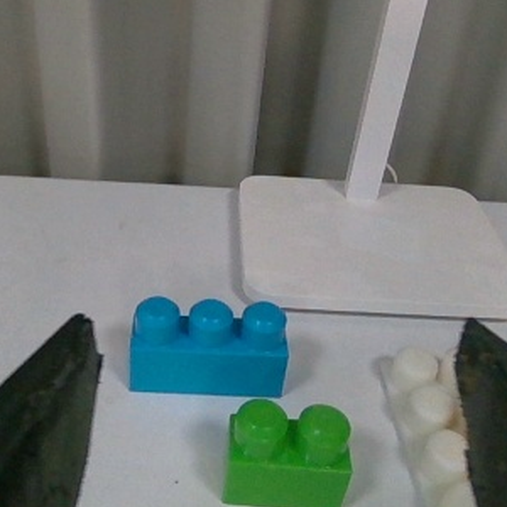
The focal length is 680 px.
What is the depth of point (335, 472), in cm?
34.6
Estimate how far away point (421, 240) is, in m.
0.57
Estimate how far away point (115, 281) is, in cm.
52.8
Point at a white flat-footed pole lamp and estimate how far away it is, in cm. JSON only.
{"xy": [362, 245], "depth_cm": 55.7}
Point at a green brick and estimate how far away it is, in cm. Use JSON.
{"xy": [286, 463], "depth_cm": 34.7}
